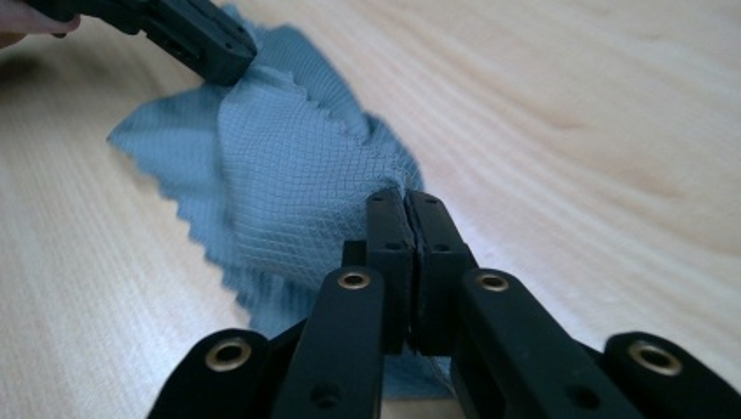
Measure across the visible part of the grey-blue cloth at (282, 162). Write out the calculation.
Real size: about 9.7 cm
Edge pixels: (191, 236), (356, 104)
Size in the image = sqrt((356 - 191)^2 + (236 - 104)^2) = 211 px
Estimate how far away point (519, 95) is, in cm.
19.9
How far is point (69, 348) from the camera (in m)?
0.133
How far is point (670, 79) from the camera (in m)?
0.206
